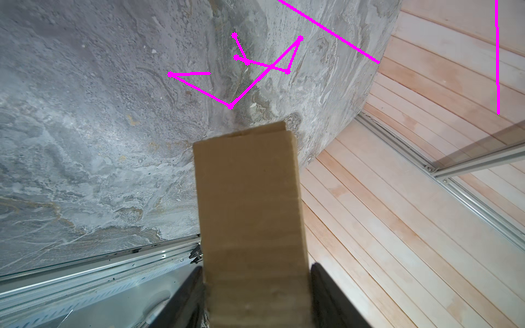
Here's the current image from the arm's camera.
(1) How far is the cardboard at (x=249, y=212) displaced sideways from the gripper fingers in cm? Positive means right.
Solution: -0.3
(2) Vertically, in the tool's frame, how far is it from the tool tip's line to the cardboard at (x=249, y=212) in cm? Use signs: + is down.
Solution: -3.1
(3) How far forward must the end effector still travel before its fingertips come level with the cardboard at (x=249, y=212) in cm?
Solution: 0.8
